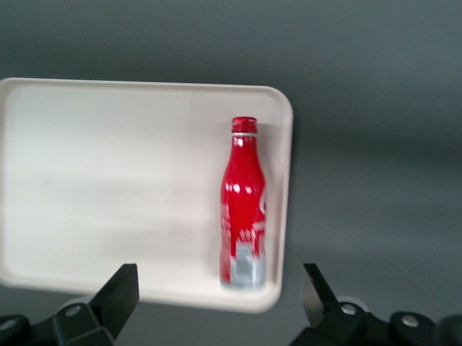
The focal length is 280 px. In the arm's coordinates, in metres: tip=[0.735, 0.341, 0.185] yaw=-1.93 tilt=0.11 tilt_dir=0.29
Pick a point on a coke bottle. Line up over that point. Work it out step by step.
Coke bottle: pixel (244, 210)
Spot straight below the gripper: (236, 215)
Error right in the image ≈ 0.008 m
Error up in the image ≈ 0.006 m
Image right, in the arm's axes = (cos(yaw), sin(yaw)) = (cos(-1.93), sin(-1.93)) = (-0.352, -0.936)
Image up, in the arm's axes = (-sin(yaw), cos(yaw)) = (0.936, -0.352)
Move = error right × image right + error up × image up = 0.008 × (-0.352, -0.936) + 0.006 × (0.936, -0.352) = (0.003, -0.010) m
New position = tip + move = (0.735, 0.341) + (0.003, -0.010) = (0.738, 0.331) m
Distance to move = √(0.003² + (-0.010)²) = 0.010 m
Lined up already (within 0.02 m)? 0.010 < 0.02, so yes
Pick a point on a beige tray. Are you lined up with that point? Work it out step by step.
Beige tray: pixel (108, 180)
Spot straight below the gripper: (236, 215)
Error right in the image ≈ -0.169 m
Error up in the image ≈ 0.039 m
Image right, in the arm's axes = (cos(yaw), sin(yaw)) = (cos(-1.93), sin(-1.93)) = (-0.352, -0.936)
Image up, in the arm's axes = (-sin(yaw), cos(yaw)) = (0.936, -0.352)
Move = error right × image right + error up × image up = -0.169 × (-0.352, -0.936) + 0.039 × (0.936, -0.352) = (0.096, 0.144) m
New position = tip + move = (0.735, 0.341) + (0.096, 0.144) = (0.831, 0.485) m
Distance to move = √(0.096² + 0.144²) = 0.173 m
Lined up (within 0.02 m)? 0.173 ≥ 0.02, so no
